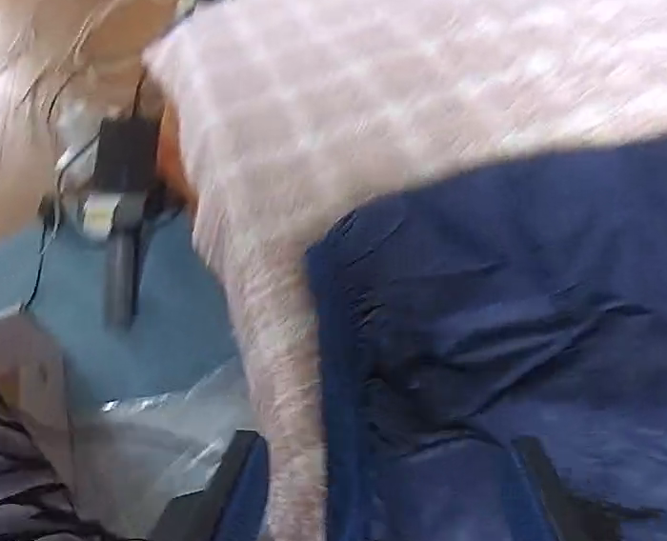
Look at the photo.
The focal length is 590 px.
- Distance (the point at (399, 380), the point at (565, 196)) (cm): 9.8
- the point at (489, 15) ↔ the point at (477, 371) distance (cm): 23.3
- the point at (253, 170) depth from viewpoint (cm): 26.5
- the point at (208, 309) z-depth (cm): 60.8
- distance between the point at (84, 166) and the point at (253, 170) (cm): 55.7
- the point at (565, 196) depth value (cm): 21.0
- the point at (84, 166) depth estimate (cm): 72.7
